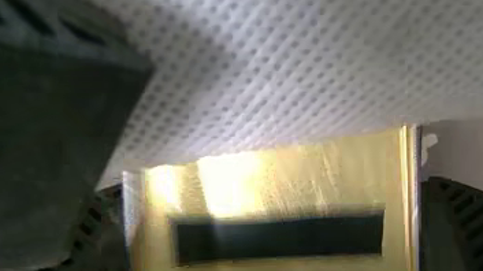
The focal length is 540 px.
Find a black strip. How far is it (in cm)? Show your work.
Location: (203, 241)
Opposite edges: (176, 242), (382, 233)
Size in the image = √((382 - 176)² + (242 - 233)²) = 206 px
Real size ≈ 3.7 cm
Distance from the camera = focal length × real size / size in the image = 540 × 3.7 / 206 = 9.7 cm
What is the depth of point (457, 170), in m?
0.240
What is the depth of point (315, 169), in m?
0.095
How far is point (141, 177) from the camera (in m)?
0.094
